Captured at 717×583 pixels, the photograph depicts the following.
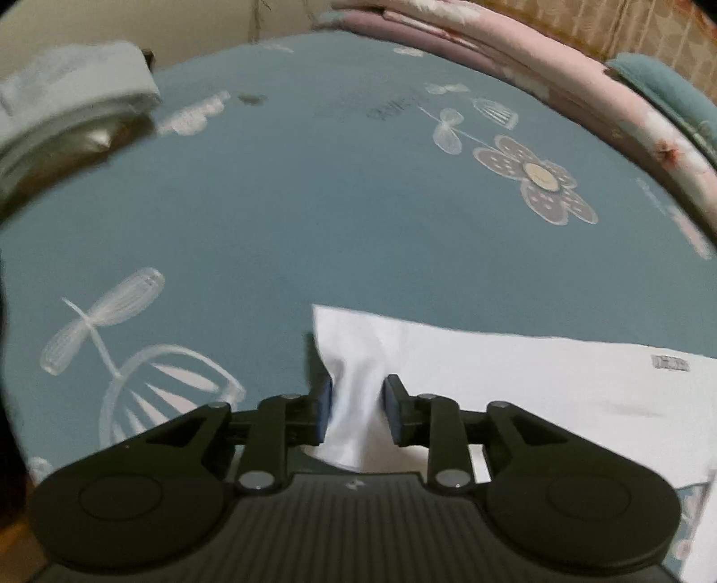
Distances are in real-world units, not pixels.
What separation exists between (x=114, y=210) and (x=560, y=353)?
403mm

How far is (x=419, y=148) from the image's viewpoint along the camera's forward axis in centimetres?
34.3

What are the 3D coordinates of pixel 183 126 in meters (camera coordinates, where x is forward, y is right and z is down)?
(0.337, -0.215, -0.221)

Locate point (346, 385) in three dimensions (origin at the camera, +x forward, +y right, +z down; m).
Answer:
(0.171, -0.005, 0.043)

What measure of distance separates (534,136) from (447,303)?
16.43 inches

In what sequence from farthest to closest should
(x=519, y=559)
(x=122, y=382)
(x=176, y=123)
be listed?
(x=176, y=123) > (x=122, y=382) > (x=519, y=559)

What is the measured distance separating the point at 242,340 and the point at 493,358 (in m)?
0.16

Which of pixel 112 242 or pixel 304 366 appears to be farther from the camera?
pixel 112 242

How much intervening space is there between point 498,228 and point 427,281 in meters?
0.11

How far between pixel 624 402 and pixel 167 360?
0.33m

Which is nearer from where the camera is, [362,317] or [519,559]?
[519,559]

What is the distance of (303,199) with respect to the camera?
271 millimetres

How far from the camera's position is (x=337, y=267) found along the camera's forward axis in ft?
0.77

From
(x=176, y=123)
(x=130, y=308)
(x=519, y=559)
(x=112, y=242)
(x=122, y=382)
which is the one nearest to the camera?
(x=519, y=559)

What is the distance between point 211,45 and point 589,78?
4.169 ft

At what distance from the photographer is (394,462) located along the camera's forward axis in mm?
155

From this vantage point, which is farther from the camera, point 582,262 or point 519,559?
point 582,262

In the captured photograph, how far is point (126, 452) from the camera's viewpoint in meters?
0.06

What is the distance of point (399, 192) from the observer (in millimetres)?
291

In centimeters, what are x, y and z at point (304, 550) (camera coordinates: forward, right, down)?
(4.3, -0.8, 4.0)

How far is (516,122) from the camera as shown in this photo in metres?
0.46

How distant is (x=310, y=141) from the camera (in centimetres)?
32.7

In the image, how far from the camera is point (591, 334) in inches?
9.00
